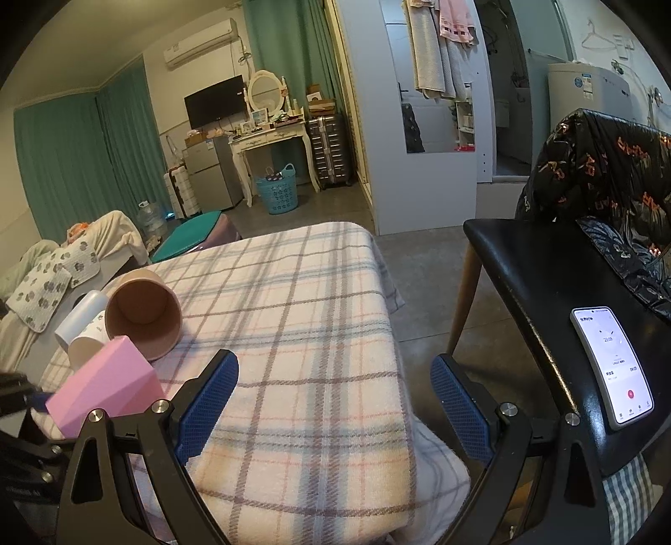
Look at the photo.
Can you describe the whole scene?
Black gripper jaws with blue pads reach in over a table draped in a plaid cloth, where some cups and a pink faceted object sit together on the left. On the right, a phone lies on a black chair that has a dark garment over its back. Behind them is a room with green curtains, a wall-mounted screen, an air conditioner, a white dressing table with an oval mirror and a blue basket.

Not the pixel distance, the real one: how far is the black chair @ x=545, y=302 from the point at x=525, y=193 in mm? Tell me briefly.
The black chair @ x=545, y=302 and the point at x=525, y=193 sit about 414 millimeters from each other.

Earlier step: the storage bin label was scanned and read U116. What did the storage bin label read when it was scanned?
U116

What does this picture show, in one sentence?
A wide-angle view of a home interior shows a table covered with a plaid cloth holding a few cups and a pink faceted object, with a black chair beside it and gripper jaws in the foreground.

